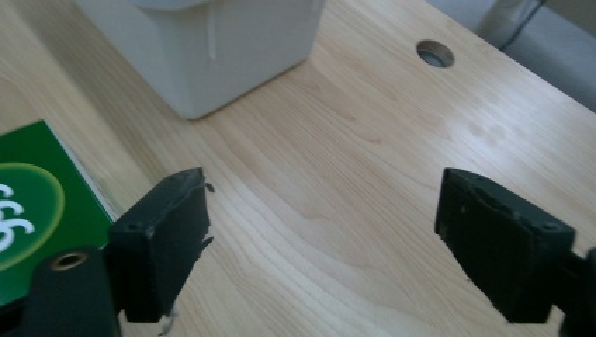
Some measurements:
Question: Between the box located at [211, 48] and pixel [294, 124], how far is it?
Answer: Roughly 10.1 cm

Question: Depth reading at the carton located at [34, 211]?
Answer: Roughly 14.1 cm

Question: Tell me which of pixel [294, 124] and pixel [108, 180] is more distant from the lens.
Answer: Pixel [294, 124]

